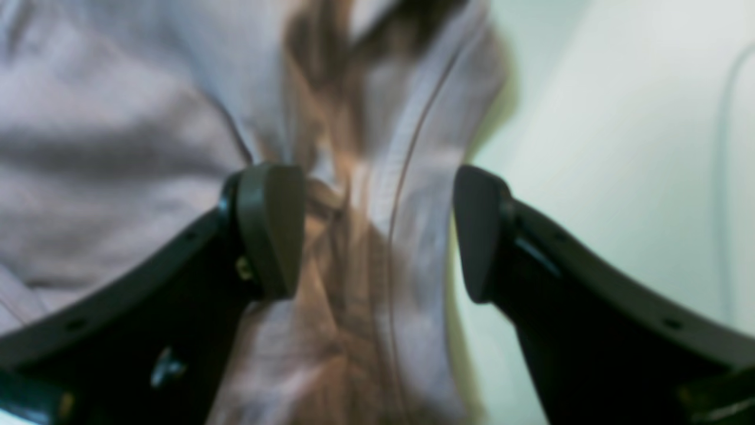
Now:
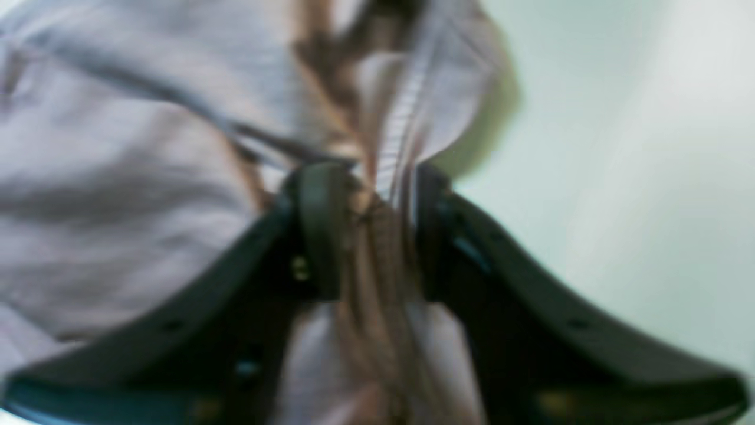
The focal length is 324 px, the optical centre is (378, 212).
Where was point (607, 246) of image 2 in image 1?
[557, 133]
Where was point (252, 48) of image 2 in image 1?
out of view
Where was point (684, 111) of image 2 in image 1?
[619, 19]
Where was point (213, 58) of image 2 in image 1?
out of view
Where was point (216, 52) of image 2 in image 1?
out of view
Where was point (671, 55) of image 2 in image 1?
out of view
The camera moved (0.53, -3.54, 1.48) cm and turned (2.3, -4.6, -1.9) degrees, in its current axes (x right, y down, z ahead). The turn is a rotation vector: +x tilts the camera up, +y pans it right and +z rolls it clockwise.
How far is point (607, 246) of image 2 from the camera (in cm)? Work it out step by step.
Match in image 1: (557, 133)
Lens distortion: small
Without the rotation = (557, 133) rotated by (-2.3, 4.6, 1.9) degrees = (593, 150)
Disparity in y = 150 - 246 = -96 px
Pixels from centre = 150 - 212 = -62 px
Depth = (focal length * move down - pixels from centre * move ahead) / disparity = (324 * (-3.54) - (-62) * 1.48) / (-96) = (-1146.96 - (-91.76)) / (-96) = -1055.2 / (-96) = 11.0 cm
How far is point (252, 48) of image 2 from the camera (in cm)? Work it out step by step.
Match in image 1: out of view, so can't triangulate
Depth by eye: about 10.7 cm
